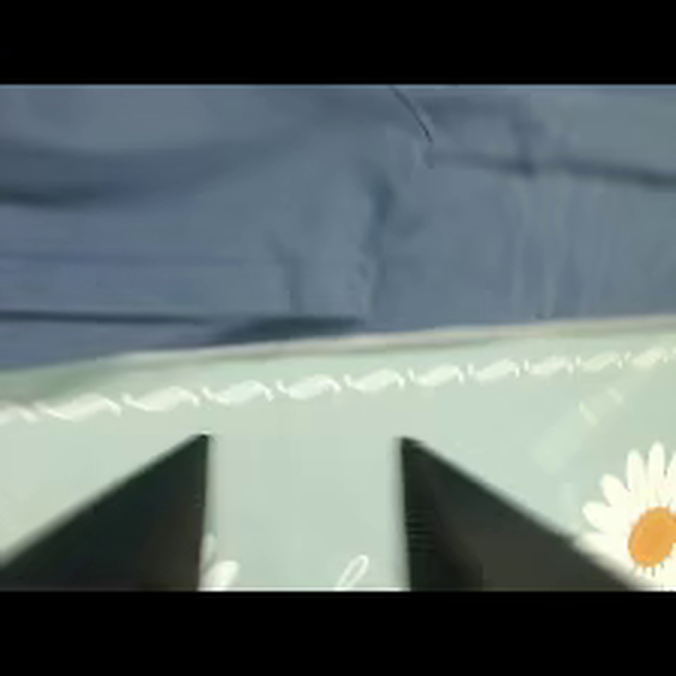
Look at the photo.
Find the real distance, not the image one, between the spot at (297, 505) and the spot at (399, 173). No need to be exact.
That's roughly 17cm.
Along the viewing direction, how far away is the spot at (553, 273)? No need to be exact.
Its depth is about 39cm.
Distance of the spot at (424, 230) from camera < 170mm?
No.
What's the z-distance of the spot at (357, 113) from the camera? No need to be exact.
I'd say 34cm.
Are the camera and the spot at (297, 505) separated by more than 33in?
No.
